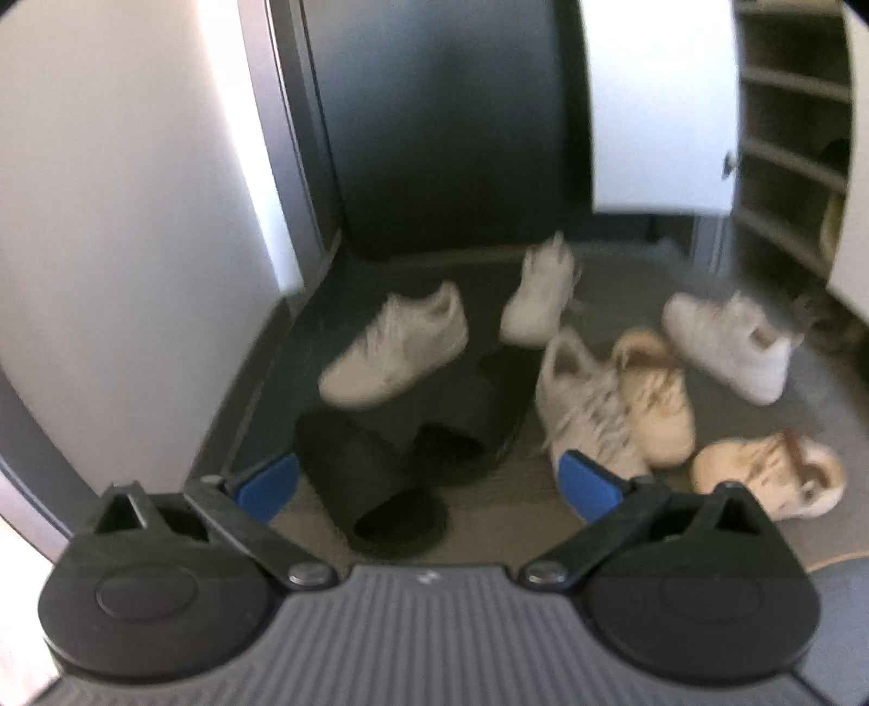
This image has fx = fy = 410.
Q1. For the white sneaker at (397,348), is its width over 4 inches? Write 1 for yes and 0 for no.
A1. 1

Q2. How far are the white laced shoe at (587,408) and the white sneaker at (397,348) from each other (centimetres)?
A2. about 32 centimetres

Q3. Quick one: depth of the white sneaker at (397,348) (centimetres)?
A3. about 65 centimetres

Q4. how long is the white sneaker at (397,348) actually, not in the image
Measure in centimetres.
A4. about 29 centimetres

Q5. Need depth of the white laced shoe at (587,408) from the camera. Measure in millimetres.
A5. about 458 millimetres

